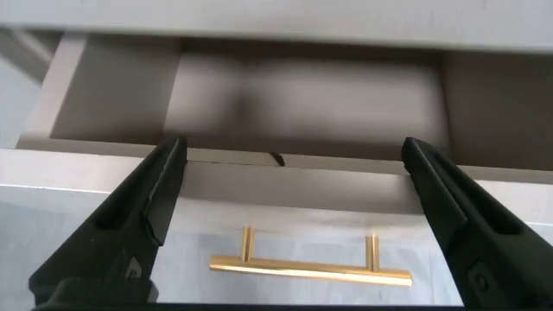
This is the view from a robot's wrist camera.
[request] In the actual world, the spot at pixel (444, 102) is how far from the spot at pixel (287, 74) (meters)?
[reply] ~0.178 m
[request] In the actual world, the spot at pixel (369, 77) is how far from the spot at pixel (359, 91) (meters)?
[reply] ~0.023 m
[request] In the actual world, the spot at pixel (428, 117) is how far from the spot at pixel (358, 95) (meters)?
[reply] ~0.078 m
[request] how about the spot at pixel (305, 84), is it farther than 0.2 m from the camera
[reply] yes
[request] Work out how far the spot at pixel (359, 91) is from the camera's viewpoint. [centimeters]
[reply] ~31.5 cm
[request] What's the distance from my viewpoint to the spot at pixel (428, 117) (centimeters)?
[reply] ~30.5 cm
